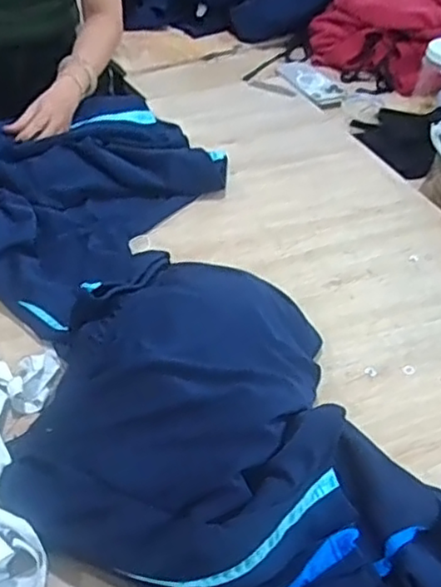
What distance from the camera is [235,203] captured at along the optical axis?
996 mm

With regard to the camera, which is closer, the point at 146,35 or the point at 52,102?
the point at 52,102

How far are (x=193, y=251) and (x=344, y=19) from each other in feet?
2.417

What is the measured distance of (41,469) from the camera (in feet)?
1.776

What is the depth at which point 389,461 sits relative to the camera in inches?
23.58

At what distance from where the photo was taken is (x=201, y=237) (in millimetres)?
927

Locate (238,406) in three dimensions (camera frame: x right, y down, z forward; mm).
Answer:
(15, 97, 551)

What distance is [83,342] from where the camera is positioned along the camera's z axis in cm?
62.4

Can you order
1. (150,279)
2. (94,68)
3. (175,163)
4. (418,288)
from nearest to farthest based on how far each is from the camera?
(150,279) → (418,288) → (175,163) → (94,68)

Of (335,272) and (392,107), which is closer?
(335,272)

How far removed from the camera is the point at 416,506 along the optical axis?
1.834 ft

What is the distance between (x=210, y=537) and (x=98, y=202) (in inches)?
23.16

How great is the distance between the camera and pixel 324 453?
1.844 ft

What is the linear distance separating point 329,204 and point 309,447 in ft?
1.797

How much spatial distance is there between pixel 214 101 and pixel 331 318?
0.548m

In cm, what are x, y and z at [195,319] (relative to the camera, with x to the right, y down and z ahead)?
(-2.5, 2.6, 62.2)

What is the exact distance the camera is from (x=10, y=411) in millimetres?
667

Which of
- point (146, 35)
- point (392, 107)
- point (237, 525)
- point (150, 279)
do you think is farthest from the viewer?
point (146, 35)

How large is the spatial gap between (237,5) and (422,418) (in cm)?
106.7

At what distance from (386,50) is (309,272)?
679mm

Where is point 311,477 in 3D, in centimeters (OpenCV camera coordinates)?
(7.7, 15.7, 54.2)

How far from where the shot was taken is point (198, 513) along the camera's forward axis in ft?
1.612

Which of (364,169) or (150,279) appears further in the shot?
(364,169)
